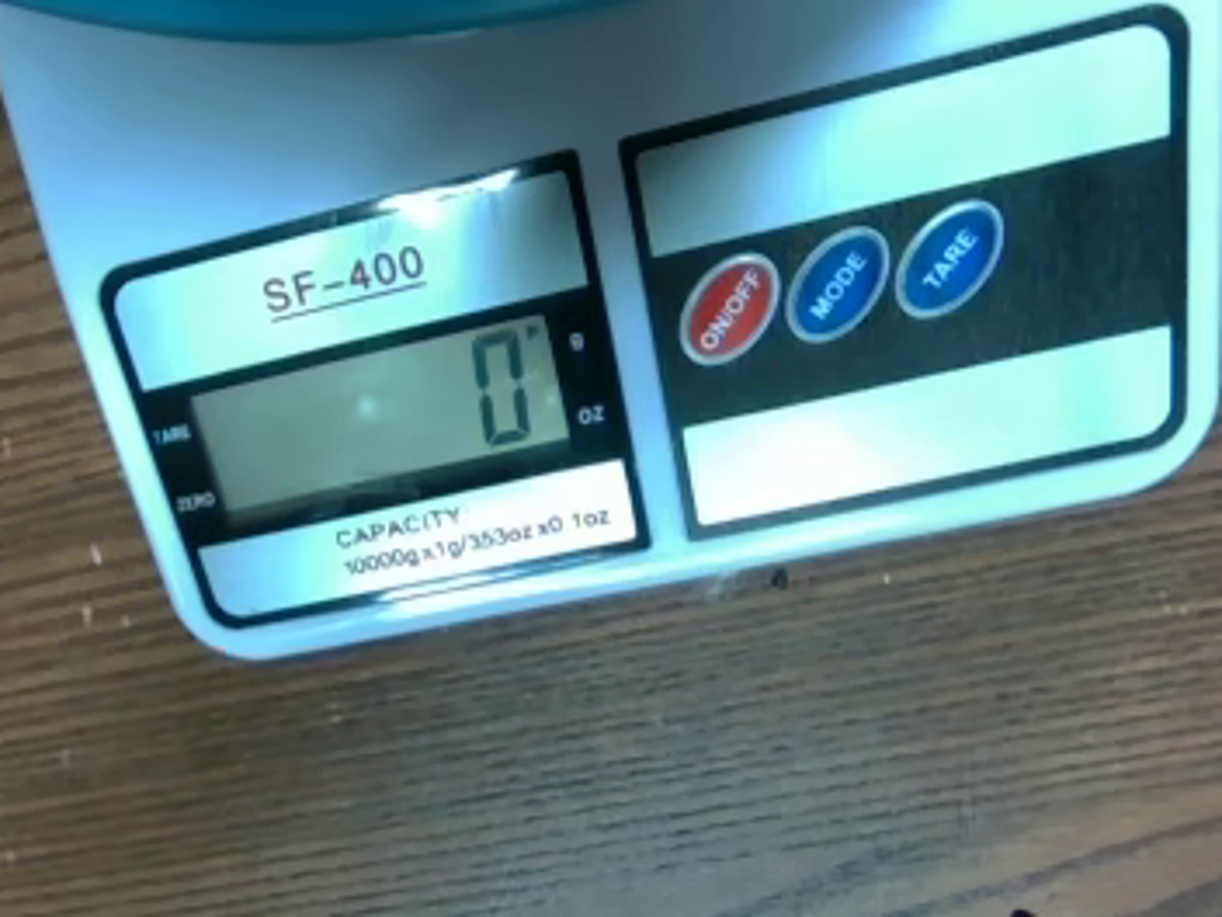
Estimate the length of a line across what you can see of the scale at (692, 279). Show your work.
Actual size ≈ 15.5 cm
Opposite edges: (76, 331), (1221, 298)
Size in the image = √((1221 - 76)² + (331 - 298)²) = 1145 px
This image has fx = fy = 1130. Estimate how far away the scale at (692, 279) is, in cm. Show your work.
Distance = focal length · actual size / size in the image = 1130 · 15.5 / 1145 = 15.3 cm
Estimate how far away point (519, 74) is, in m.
0.143
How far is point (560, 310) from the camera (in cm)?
15.4
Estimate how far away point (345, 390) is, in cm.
16.0
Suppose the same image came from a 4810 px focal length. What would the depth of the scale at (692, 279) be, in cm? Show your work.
Distance = focal length · actual size / size in the image = 4810 · 15.5 / 1145 = 65.1 cm
